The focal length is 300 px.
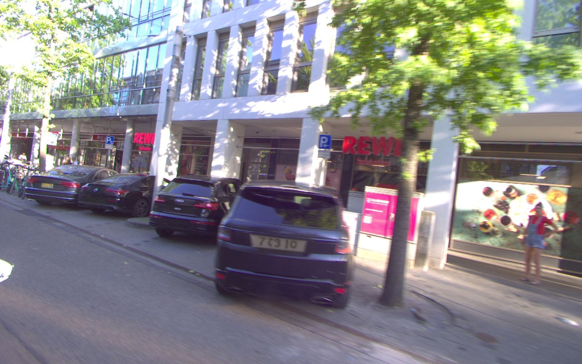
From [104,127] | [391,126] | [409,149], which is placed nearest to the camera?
[409,149]

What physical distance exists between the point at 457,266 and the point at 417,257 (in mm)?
1656

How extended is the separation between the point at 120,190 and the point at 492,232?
12149mm

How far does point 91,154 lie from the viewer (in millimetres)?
24618

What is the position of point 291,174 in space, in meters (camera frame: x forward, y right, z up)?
(14.37, -0.05, 0.72)

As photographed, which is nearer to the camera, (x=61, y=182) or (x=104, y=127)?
(x=61, y=182)

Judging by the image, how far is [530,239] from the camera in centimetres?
719

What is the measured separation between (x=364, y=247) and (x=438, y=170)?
8.82 feet

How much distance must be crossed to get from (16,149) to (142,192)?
3476 centimetres

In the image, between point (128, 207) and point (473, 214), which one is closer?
point (128, 207)

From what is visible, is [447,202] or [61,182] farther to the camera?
[61,182]

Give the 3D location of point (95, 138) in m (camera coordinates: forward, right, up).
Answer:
(20.33, -13.41, 3.38)

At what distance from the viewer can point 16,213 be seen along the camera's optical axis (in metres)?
8.51

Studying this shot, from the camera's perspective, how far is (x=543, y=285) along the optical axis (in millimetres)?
6997

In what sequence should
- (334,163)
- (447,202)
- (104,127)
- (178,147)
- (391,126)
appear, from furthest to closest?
(104,127) → (334,163) → (178,147) → (447,202) → (391,126)

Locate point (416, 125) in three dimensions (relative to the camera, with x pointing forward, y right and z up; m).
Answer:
(4.73, 1.97, 0.99)

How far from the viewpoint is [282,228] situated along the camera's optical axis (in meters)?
3.55

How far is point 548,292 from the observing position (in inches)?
258

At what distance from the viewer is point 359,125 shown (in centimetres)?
557

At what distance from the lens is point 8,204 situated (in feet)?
33.4

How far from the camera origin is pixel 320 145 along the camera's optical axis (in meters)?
8.94

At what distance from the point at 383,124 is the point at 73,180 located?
1004cm

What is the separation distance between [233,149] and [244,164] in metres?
7.35
